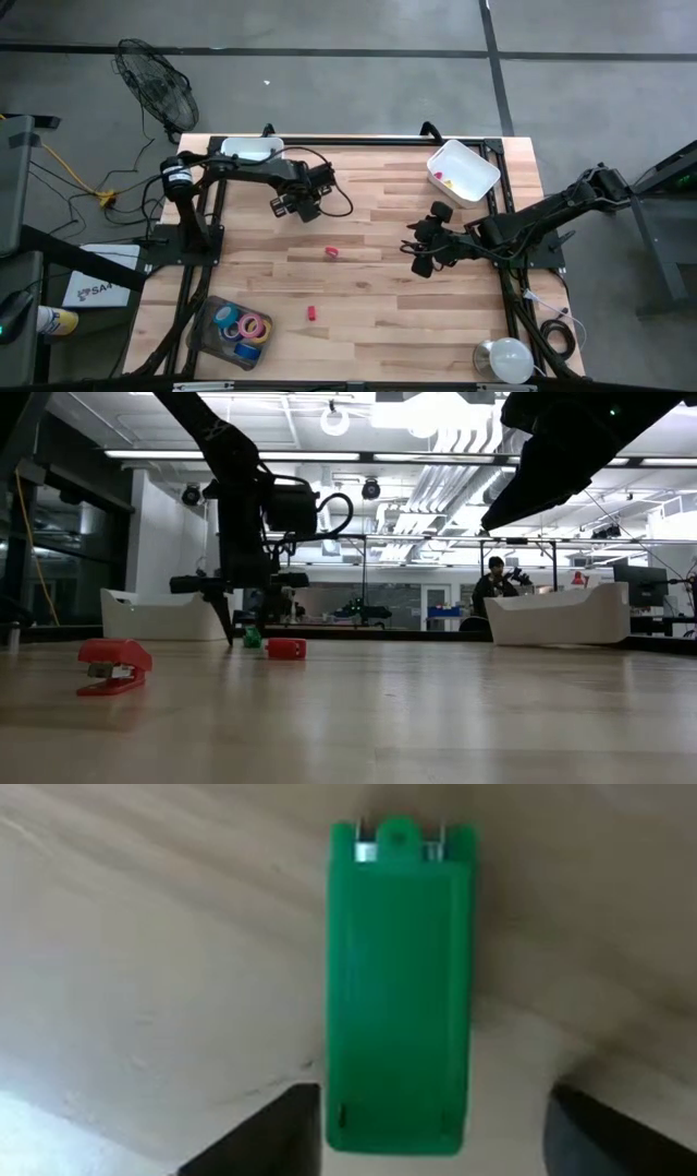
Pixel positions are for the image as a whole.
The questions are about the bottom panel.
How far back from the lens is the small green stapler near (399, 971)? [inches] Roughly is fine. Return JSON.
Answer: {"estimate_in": 3}
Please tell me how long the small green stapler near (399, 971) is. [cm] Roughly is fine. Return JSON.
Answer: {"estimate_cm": 4}
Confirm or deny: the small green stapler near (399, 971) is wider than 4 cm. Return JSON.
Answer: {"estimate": false}
